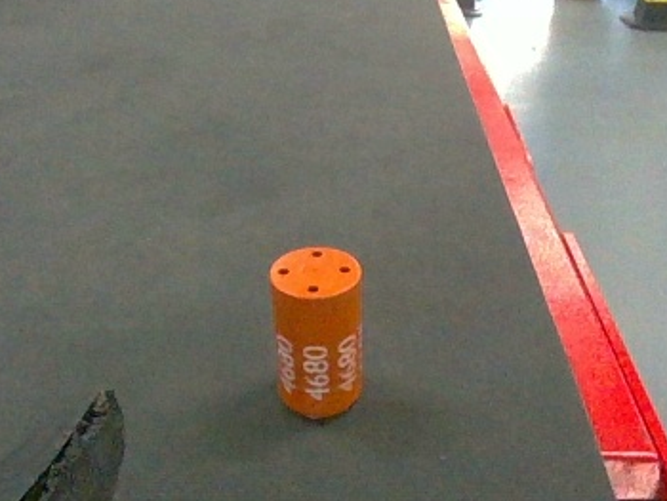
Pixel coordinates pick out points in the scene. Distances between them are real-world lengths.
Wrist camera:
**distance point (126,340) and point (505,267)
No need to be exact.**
Approx. 252 mm.

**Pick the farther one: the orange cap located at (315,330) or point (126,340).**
Point (126,340).

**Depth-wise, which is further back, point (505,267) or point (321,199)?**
Point (321,199).

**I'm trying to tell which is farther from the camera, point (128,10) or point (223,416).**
Point (128,10).

